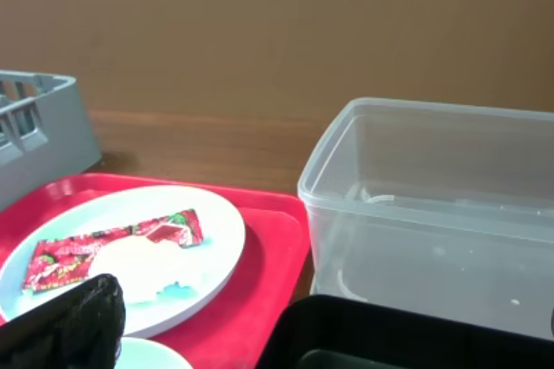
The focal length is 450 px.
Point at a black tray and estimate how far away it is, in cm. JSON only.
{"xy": [344, 340], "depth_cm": 29.0}
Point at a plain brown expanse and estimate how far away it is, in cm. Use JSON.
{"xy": [261, 2], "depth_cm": 57.8}
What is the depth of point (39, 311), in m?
0.073
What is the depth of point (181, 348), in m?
0.299
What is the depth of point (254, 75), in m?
0.623
